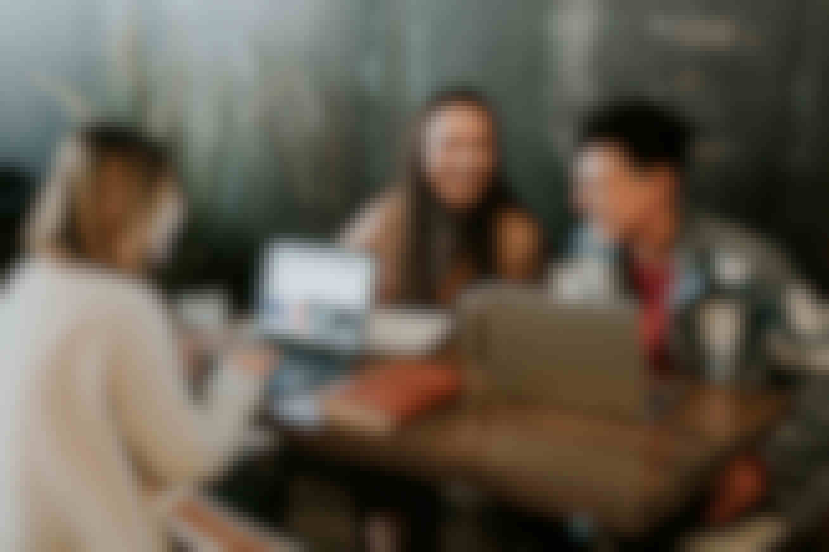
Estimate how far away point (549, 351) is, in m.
4.100
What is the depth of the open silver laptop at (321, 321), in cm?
429.1
